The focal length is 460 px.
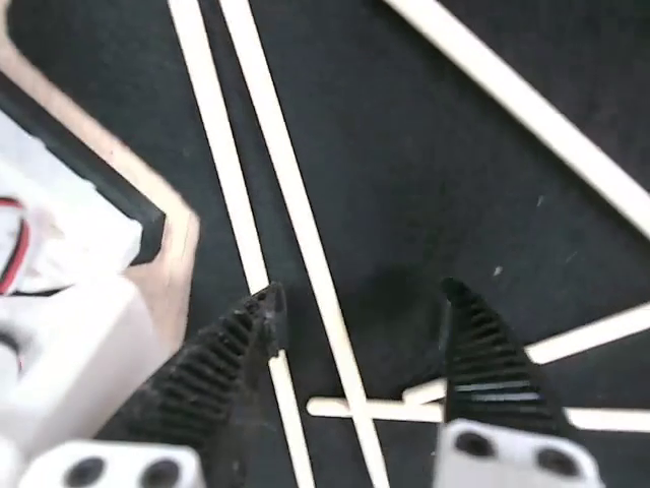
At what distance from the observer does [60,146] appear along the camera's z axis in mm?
115

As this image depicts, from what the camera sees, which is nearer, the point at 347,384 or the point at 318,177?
the point at 318,177

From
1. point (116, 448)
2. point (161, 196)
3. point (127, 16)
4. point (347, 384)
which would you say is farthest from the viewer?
point (347, 384)

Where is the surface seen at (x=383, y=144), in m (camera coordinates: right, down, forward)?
(0.016, -0.023, 0.114)

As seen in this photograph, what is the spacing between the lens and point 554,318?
136 millimetres

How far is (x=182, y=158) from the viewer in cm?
11.9

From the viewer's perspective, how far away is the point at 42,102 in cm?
11.4

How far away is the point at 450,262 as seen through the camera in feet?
0.424

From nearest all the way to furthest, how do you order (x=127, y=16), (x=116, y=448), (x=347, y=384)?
(x=116, y=448) → (x=127, y=16) → (x=347, y=384)

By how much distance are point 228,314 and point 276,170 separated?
0.038 metres

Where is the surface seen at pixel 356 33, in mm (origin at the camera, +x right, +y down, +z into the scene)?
(8, -45, 102)

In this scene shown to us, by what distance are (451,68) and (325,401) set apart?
0.111m

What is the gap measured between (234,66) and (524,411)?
0.308ft

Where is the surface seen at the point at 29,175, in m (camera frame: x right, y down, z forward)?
(-0.068, -0.015, 0.108)

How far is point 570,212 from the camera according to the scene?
120 mm

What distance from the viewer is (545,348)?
140mm

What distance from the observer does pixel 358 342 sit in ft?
0.473

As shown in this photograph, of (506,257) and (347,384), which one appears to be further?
(347,384)

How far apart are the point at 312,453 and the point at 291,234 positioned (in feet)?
0.297

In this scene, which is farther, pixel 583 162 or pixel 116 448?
pixel 583 162

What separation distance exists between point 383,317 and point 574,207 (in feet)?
0.196

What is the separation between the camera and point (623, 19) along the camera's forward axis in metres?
0.098

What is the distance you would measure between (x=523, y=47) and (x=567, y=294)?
0.230ft
